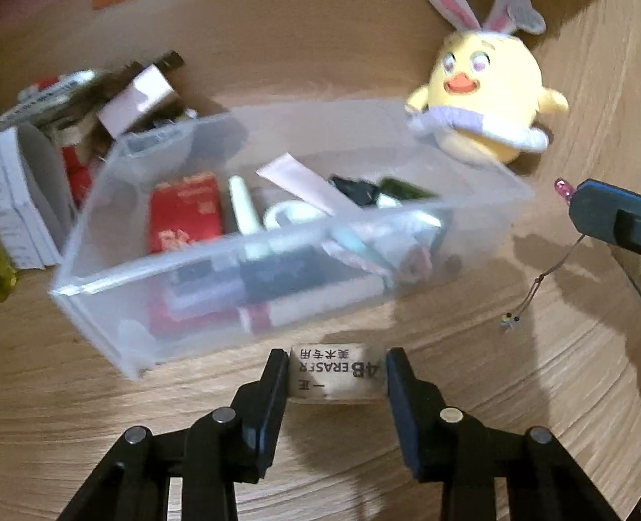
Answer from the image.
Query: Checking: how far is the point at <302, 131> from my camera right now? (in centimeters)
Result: 24.5 cm
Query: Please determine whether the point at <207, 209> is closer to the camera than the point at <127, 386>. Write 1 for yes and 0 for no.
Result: 0
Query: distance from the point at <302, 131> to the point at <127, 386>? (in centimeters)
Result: 22.9 cm
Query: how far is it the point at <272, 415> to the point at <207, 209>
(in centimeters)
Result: 16.5 cm
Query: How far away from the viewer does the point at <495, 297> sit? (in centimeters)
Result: 19.0 cm
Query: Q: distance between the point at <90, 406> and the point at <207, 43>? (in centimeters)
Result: 34.7 cm
